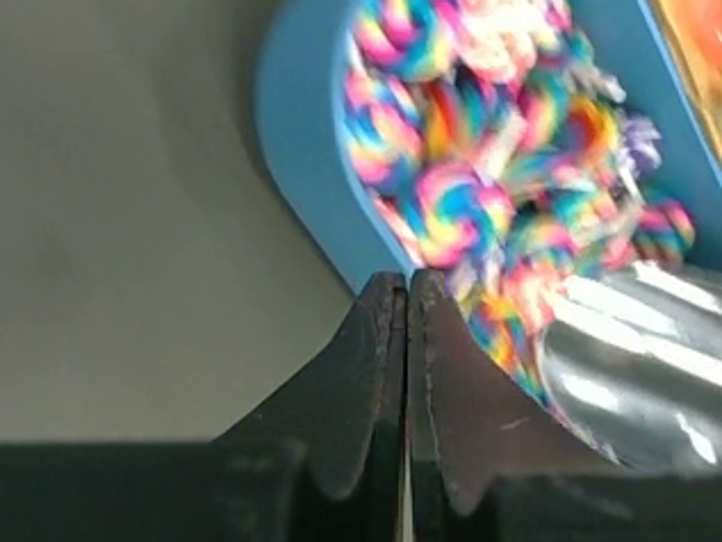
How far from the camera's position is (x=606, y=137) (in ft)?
0.796

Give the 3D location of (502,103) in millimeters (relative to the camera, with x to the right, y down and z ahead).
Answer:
(35, -41, 216)

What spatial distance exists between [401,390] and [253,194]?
130 millimetres

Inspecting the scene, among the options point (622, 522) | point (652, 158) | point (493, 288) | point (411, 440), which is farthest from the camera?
point (652, 158)

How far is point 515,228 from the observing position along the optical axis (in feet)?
0.789

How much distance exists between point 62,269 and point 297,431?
0.415 ft

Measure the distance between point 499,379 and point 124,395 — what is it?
13.1cm

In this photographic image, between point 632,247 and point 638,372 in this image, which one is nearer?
point 638,372

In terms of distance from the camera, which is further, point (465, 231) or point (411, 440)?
point (465, 231)

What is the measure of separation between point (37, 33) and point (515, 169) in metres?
0.117

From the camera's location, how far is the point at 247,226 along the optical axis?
21.9 cm

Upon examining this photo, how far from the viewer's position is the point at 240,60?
21.1cm

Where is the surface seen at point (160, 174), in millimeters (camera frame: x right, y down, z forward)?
(-46, -22, 204)

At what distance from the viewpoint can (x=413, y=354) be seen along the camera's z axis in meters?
0.106

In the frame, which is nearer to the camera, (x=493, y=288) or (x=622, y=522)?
(x=622, y=522)

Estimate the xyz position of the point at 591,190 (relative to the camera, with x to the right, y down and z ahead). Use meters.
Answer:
(0.065, -0.023, 0.248)

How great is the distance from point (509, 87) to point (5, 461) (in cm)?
19.8

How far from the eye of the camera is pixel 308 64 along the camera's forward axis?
0.627 feet

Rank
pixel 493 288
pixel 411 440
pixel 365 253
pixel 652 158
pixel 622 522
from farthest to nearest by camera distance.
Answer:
pixel 652 158 > pixel 493 288 > pixel 365 253 > pixel 411 440 > pixel 622 522

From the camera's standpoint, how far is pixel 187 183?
208 millimetres

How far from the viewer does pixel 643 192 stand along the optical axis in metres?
0.271

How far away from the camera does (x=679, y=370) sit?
0.246 meters

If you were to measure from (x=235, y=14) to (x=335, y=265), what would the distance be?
2.53 inches
